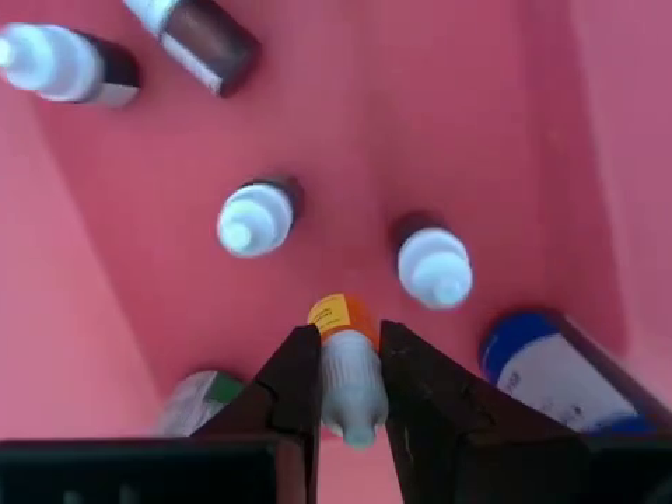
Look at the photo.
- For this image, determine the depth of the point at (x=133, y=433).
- 17.9 centimetres
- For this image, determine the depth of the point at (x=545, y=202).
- 14.7 centimetres
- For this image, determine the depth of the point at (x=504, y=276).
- 15.4 centimetres
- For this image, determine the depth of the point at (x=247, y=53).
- 12.6 centimetres
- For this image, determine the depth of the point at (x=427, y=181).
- 14.6 centimetres
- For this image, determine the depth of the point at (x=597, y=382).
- 11.4 centimetres
